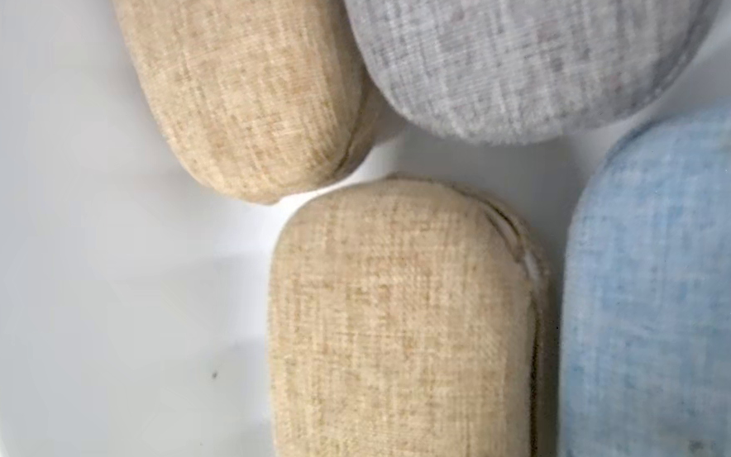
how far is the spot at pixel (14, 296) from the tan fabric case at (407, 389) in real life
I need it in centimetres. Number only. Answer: 8.4
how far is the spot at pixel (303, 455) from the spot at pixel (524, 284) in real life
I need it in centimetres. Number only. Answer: 5.6
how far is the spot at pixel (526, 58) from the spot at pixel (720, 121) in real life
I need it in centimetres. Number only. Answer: 2.8
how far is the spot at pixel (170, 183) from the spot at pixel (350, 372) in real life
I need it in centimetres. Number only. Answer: 7.2
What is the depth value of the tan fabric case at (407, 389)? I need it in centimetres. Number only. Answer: 9.5
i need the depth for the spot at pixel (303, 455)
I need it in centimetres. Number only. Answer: 11.2
